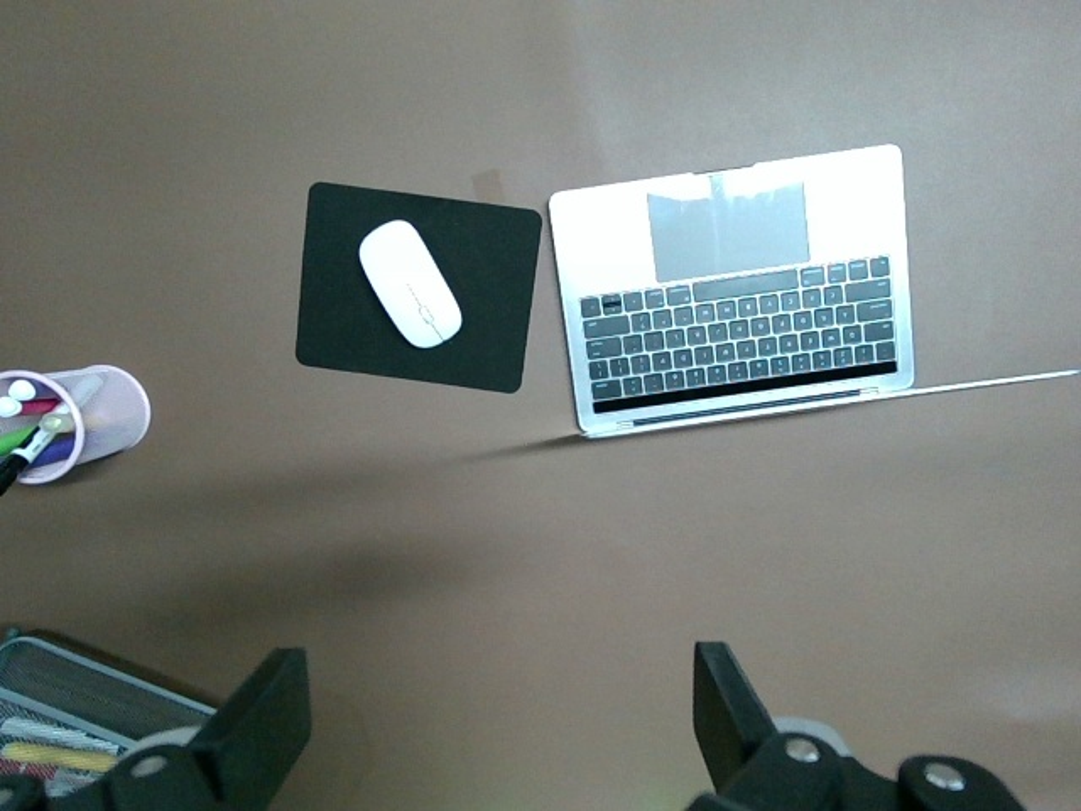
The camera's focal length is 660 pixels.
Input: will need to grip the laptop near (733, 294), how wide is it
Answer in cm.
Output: Roughly 30.1cm
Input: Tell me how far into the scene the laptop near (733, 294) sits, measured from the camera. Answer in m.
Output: Roughly 0.570m
